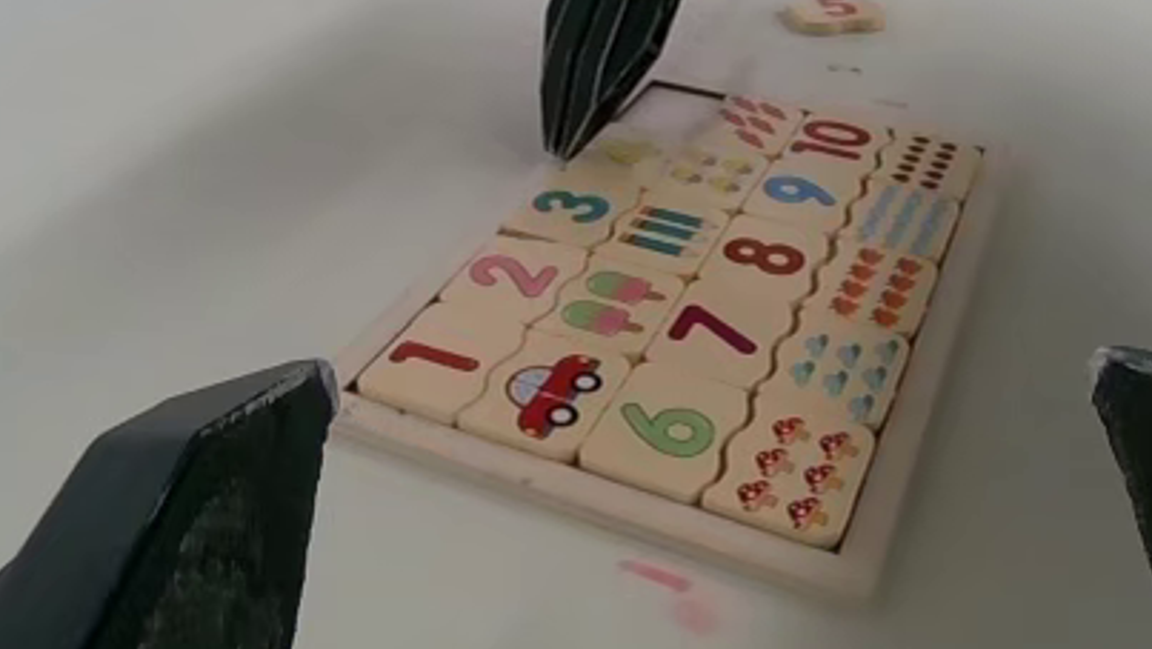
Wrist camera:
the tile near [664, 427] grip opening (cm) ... 2.6
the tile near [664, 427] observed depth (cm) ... 24.1
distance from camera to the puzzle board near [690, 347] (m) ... 0.264
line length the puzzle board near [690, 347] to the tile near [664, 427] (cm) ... 2.9
